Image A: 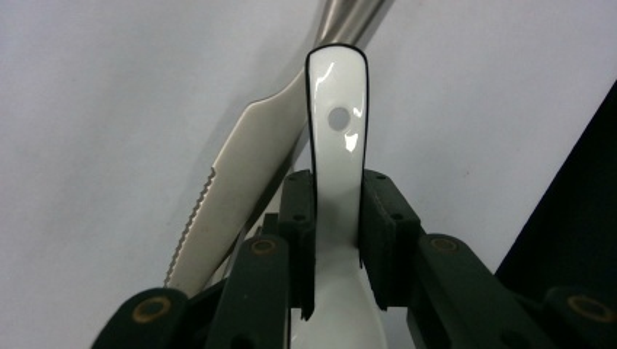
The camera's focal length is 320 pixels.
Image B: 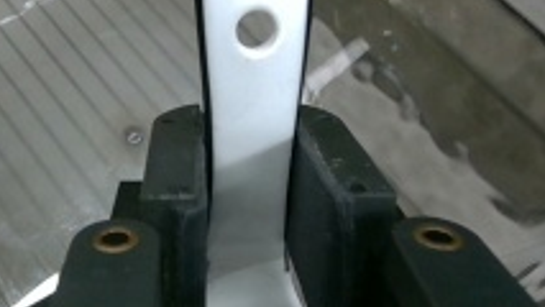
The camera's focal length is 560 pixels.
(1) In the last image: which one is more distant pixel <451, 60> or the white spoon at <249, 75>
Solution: I'd go with pixel <451, 60>.
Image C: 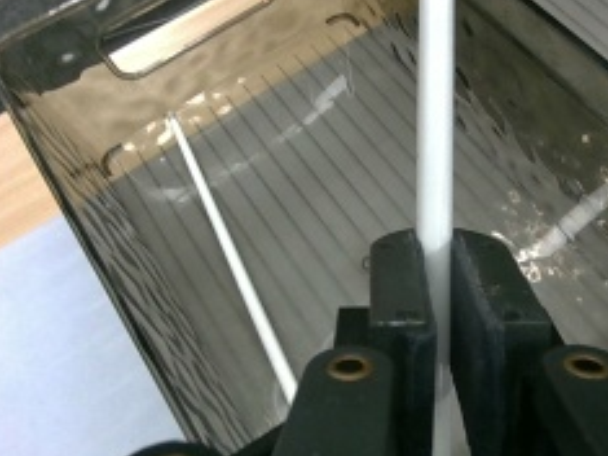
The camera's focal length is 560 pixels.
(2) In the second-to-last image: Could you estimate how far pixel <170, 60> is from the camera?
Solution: The depth is 23.9 cm.
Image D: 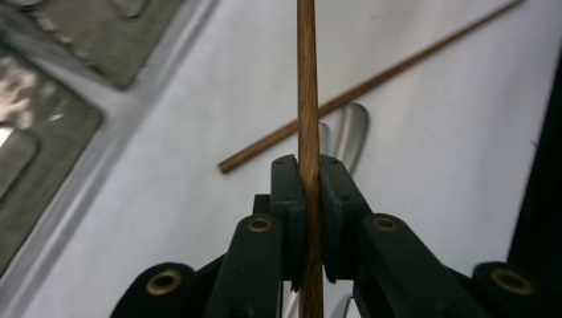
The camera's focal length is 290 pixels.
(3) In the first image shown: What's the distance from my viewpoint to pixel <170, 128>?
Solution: Its depth is about 12.1 cm.
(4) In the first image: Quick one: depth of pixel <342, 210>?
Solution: It's about 9.3 cm away.
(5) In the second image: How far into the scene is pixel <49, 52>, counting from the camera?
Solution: Pixel <49, 52> sits about 22.5 cm away.
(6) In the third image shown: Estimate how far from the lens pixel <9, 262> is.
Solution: Somewhere near 27.6 cm.
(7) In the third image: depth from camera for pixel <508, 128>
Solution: That's 22.3 cm.
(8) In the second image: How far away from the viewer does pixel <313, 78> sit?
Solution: Depth: 25.2 cm.
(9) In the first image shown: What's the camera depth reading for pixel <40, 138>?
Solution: Around 11.7 cm.
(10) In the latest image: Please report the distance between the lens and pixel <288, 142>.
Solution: It's 18.8 cm away.
